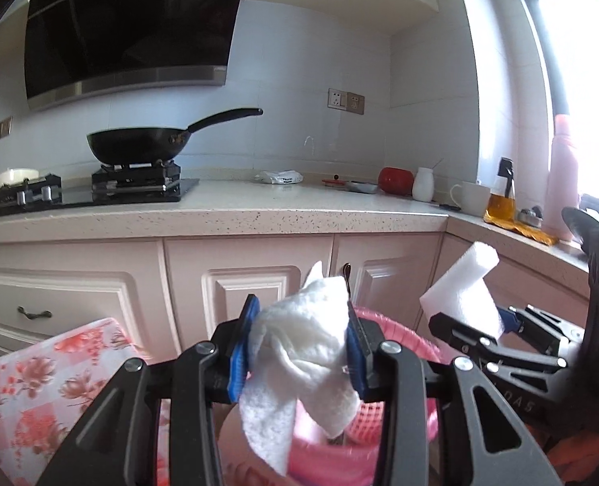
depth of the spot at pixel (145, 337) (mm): 387
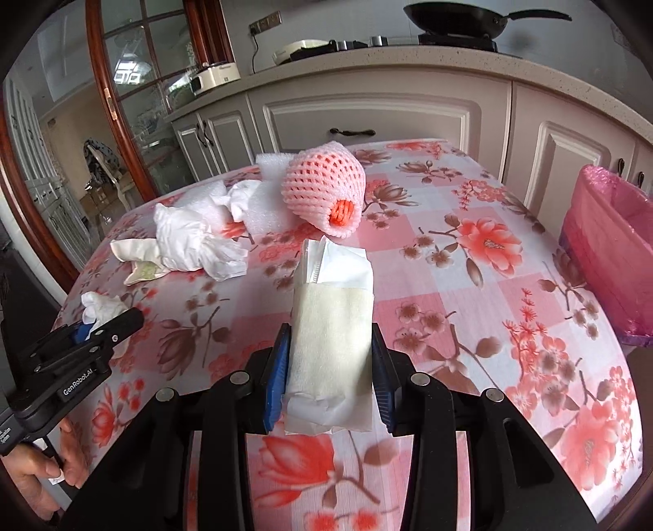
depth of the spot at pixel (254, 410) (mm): 66
